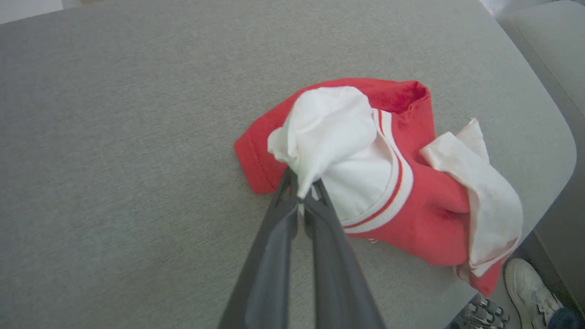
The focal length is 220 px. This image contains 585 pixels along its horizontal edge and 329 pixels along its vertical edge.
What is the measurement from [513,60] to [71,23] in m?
0.64

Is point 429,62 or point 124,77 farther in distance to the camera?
point 429,62

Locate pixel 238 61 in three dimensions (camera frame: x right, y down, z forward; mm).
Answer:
(-57, -100, 235)

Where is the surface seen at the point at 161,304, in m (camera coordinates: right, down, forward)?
(-0.096, 0.109, 0.158)

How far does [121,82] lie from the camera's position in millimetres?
200

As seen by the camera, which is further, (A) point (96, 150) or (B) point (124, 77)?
(B) point (124, 77)

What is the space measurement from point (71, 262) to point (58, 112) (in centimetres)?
12.4

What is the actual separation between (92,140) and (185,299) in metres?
0.15

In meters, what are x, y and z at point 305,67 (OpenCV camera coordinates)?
(0.015, -0.100, 0.252)

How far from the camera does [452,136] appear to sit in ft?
0.65

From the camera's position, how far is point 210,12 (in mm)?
252

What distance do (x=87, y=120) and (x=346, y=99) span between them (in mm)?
212

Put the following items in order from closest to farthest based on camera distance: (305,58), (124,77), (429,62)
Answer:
(124,77), (305,58), (429,62)

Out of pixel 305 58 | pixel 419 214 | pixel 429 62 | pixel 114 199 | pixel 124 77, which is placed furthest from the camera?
pixel 429 62

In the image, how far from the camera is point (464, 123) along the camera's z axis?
284 mm

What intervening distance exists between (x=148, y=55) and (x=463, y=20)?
0.49m

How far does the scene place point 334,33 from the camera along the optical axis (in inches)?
11.13

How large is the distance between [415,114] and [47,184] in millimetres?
315

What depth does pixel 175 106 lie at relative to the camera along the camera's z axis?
20.3 centimetres

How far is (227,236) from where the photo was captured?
0.18 m

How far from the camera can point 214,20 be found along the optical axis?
0.25 metres

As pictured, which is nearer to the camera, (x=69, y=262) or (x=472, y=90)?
(x=69, y=262)

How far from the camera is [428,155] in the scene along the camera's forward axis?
7.27 inches
